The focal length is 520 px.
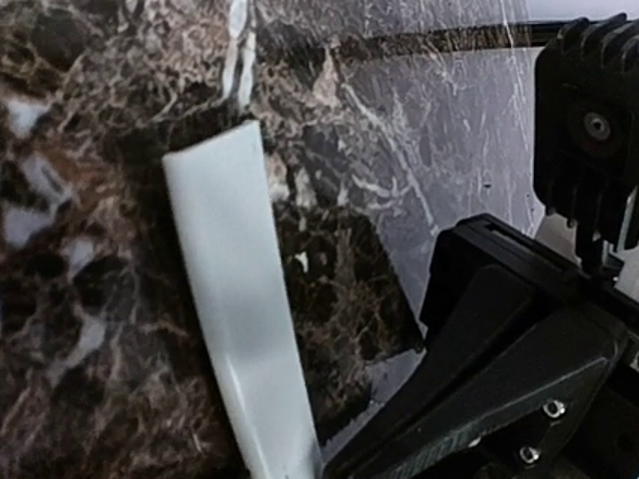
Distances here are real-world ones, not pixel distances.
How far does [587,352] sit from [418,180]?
0.313ft

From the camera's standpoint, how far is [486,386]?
0.119m

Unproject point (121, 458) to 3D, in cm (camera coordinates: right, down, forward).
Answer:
(-3.1, 3.4, 7.1)

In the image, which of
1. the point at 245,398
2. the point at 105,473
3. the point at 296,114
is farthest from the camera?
the point at 296,114

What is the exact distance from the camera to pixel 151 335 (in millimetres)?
78

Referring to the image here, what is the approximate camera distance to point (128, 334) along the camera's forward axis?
2.91 inches

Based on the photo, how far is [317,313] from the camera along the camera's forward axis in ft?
0.416

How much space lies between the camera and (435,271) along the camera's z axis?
0.175 m

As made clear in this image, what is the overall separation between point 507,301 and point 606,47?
0.075 meters

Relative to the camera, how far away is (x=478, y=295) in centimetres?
14.1

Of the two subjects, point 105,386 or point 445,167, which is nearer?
point 105,386

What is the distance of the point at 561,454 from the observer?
0.143m

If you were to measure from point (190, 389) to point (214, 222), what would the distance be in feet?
0.097

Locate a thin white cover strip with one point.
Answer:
[238, 292]

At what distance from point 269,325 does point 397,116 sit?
9.8cm

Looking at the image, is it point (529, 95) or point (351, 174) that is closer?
point (351, 174)

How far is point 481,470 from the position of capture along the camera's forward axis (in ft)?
0.285

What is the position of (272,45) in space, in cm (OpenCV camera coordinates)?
(-1.0, -4.1, 10.3)
